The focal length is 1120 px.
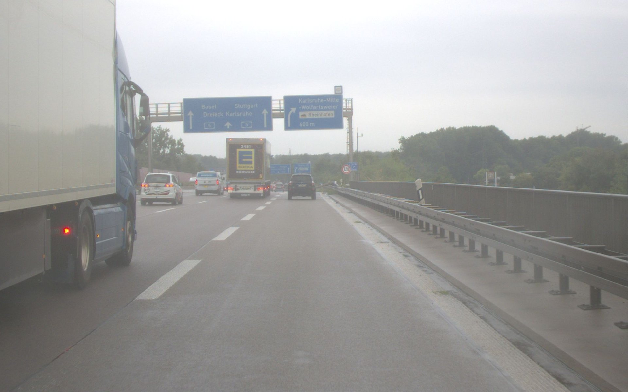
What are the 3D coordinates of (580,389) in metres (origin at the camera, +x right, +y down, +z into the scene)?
(1.77, 1.30, 7.40)

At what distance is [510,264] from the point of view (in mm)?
15678

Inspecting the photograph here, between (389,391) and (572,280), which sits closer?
(389,391)

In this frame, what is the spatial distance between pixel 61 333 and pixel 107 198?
21.6ft

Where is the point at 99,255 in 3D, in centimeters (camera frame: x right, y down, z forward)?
(-278, 83, 1465)

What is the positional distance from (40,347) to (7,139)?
6.28ft

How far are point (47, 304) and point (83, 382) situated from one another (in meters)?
4.70

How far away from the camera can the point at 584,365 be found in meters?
8.08

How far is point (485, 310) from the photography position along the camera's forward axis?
38.1 ft

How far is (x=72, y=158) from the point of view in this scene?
12.7 meters

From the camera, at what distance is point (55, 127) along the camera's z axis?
38.9 ft

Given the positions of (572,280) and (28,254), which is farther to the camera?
(572,280)

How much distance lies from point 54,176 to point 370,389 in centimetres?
564

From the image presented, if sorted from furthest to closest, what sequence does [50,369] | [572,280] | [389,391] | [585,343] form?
1. [572,280]
2. [585,343]
3. [50,369]
4. [389,391]

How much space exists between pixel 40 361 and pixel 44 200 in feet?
9.04

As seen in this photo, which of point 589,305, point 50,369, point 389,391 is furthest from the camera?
point 589,305

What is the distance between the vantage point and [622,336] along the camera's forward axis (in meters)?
9.10

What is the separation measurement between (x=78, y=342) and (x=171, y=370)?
5.42 feet

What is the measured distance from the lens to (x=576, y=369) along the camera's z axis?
8180 mm

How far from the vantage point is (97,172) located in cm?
1417

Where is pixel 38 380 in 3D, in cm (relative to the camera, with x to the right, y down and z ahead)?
(-191, 131, 784)

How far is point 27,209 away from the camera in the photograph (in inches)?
431
